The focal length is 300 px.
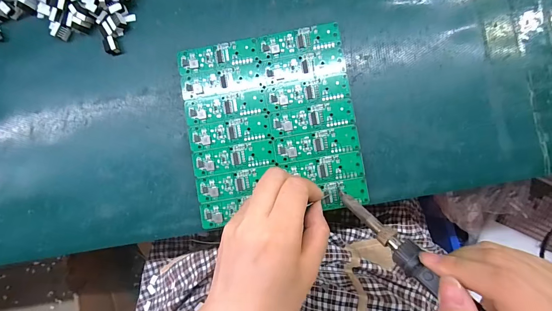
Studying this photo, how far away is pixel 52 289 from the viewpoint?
985 millimetres

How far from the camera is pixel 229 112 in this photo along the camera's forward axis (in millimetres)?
251

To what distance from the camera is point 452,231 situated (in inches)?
27.82

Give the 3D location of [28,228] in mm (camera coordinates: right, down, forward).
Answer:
(-221, 65, 267)

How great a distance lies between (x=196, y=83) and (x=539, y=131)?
0.284 metres

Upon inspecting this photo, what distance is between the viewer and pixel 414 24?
254mm

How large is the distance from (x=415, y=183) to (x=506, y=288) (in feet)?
0.365

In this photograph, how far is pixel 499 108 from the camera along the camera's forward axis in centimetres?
24.7

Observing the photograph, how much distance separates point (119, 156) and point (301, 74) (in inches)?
6.98

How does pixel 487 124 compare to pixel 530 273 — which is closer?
pixel 530 273

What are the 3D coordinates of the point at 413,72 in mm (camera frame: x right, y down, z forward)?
(117, -70, 254)

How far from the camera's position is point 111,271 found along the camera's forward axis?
84.6cm

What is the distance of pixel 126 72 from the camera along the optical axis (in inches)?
10.67

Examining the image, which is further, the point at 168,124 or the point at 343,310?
the point at 343,310

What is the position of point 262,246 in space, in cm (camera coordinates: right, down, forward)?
(-0.8, 5.4, 17.6)

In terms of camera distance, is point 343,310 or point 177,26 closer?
point 177,26

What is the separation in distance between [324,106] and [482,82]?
0.437 ft

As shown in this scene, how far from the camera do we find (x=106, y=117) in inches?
10.68

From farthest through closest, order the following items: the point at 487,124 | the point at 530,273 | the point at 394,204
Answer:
the point at 394,204 > the point at 487,124 > the point at 530,273

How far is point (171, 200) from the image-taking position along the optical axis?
264 mm

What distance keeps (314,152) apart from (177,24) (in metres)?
0.166

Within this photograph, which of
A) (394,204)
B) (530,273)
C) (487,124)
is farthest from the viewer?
(394,204)

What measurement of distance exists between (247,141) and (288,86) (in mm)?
57
